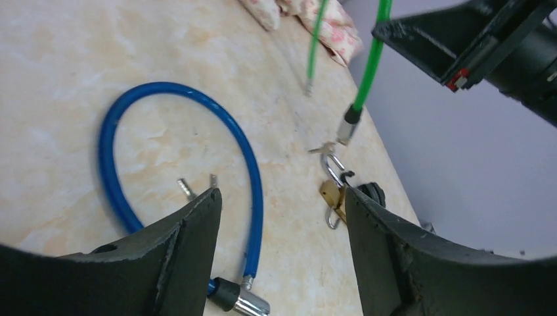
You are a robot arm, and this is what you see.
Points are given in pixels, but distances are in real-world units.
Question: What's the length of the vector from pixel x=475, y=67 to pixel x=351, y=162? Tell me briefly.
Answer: Around 35.9 centimetres.

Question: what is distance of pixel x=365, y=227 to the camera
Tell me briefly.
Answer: Estimated at 11.4 centimetres.

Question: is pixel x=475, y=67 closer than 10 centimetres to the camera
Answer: Nope

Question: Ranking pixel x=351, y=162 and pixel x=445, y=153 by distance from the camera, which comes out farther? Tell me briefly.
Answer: Pixel x=445, y=153 is the farther one.

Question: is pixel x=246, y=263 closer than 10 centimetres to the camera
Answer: Nope

